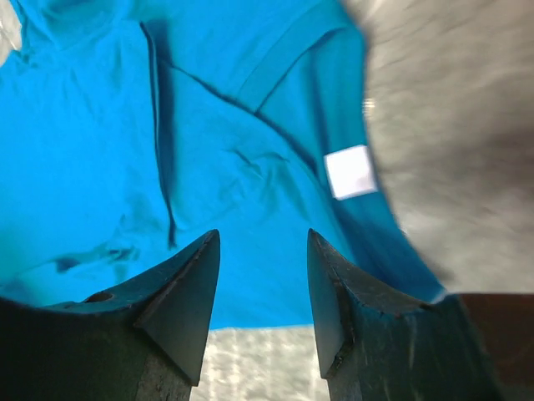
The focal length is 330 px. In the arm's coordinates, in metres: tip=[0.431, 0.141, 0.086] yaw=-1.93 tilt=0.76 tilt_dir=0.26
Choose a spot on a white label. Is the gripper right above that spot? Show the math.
White label: pixel (349, 167)
Spot straight below the gripper: (316, 204)
Gap right in the picture ≈ 0.020 m
Gap up in the picture ≈ 0.024 m
Picture right, in the arm's axes = (cos(yaw), sin(yaw)) = (cos(-1.93), sin(-1.93)) = (-0.352, -0.936)
Picture up, in the arm's axes = (-sin(yaw), cos(yaw)) = (0.936, -0.352)
Move = gap right × picture right + gap up × picture up = 0.020 × (-0.352, -0.936) + 0.024 × (0.936, -0.352) = (0.015, -0.027) m
Goal = tip + move = (0.431, 0.141) + (0.015, -0.027) = (0.446, 0.114) m
Distance to move = √(0.015² + (-0.027)²) = 0.031 m
Lined up (within 0.02 m)? 0.031 ≥ 0.02, so no
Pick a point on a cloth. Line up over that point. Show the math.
Cloth: pixel (163, 121)
Spot straight below the gripper: (316, 204)
Gap right in the picture ≈ -0.123 m
Gap up in the picture ≈ 0.047 m
Picture right, in the arm's axes = (cos(yaw), sin(yaw)) = (cos(-1.93), sin(-1.93)) = (-0.352, -0.936)
Picture up, in the arm's axes = (-sin(yaw), cos(yaw)) = (0.936, -0.352)
Move = gap right × picture right + gap up × picture up = -0.123 × (-0.352, -0.936) + 0.047 × (0.936, -0.352) = (0.087, 0.099) m
Goal = tip + move = (0.431, 0.141) + (0.087, 0.099) = (0.518, 0.240) m
Distance to move = √(0.087² + 0.099²) = 0.132 m
Lined up before the move (within 0.02 m)? 0.132 ≥ 0.02, so no
